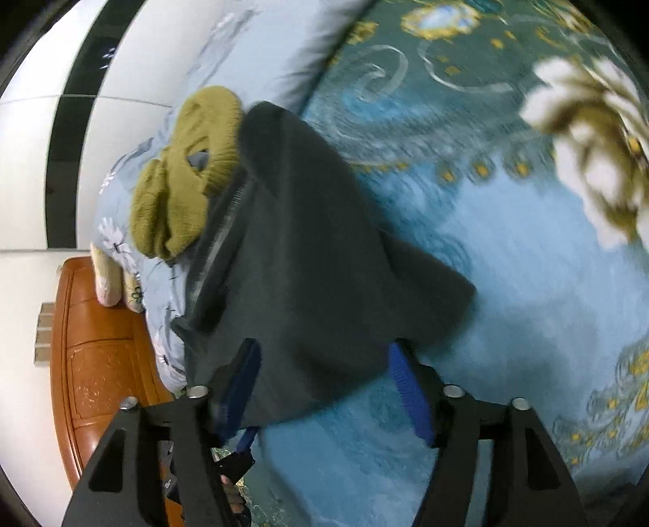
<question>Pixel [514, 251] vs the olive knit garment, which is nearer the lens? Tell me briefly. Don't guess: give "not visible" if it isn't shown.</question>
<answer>I'd say pixel [514, 251].</answer>
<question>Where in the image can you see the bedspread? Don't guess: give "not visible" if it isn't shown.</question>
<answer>[527, 283]</answer>
